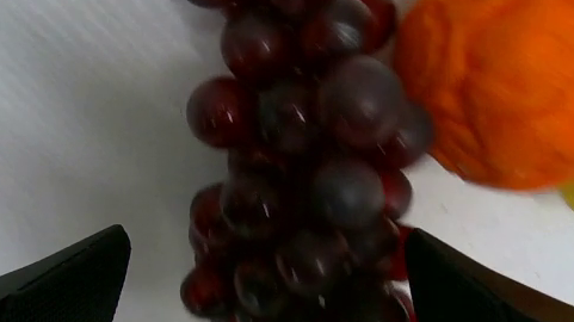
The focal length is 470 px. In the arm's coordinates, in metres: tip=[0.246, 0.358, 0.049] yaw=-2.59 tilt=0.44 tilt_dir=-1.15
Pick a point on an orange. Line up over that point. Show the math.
Orange: pixel (528, 49)
Going straight down, the gripper lands at: (265, 234)
Offset right in the image ≈ 0.052 m
Offset up in the image ≈ 0.064 m
Image right, in the arm's axes = (cos(yaw), sin(yaw)) = (cos(-2.59), sin(-2.59)) = (-0.852, -0.524)
Image up, in the arm's axes = (-sin(yaw), cos(yaw)) = (0.524, -0.852)
Move = offset right · image right + offset up · image up = 0.052 · (-0.852, -0.524) + 0.064 · (0.524, -0.852) = (-0.011, -0.082) m
Target = tip + move = (0.246, 0.358) + (-0.011, -0.082) = (0.235, 0.276) m
Distance to move = √((-0.011)² + (-0.082)²) = 0.083 m
Lined up before the move (within 0.02 m)? 0.083 ≥ 0.02, so no
